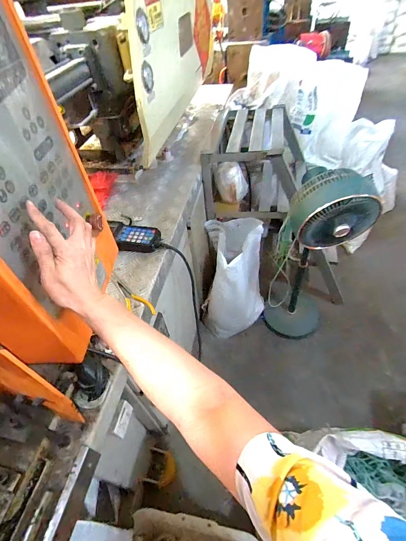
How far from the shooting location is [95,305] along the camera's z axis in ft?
1.208

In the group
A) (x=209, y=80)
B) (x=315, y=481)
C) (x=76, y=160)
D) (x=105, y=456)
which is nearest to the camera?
(x=315, y=481)

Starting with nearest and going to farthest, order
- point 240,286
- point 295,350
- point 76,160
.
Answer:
point 76,160
point 240,286
point 295,350

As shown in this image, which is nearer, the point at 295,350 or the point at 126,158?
the point at 126,158

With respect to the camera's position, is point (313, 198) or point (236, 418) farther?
point (313, 198)

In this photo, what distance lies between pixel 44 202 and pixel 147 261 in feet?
1.533

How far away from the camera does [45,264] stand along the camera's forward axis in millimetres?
359

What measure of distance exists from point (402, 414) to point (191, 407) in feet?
3.886

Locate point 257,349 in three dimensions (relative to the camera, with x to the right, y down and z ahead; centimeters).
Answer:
(28.9, 42.4, 152.3)

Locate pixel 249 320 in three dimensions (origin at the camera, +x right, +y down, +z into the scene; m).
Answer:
(0.244, 0.263, 1.496)

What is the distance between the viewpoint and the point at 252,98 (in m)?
1.489

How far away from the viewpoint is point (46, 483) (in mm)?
520

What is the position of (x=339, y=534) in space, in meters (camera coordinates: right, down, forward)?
(0.097, 0.187, 0.202)

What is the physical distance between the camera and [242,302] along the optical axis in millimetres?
1376

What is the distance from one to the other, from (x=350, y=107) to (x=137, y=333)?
1.513 metres

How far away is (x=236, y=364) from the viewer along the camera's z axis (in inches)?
59.55

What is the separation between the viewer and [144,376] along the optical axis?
361mm

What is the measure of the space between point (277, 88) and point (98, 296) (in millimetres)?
1586

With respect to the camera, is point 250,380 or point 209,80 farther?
point 209,80

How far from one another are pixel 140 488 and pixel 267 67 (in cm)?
206.8

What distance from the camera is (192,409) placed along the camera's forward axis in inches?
13.48

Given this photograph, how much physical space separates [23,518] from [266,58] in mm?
2000

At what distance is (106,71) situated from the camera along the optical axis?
0.882 meters
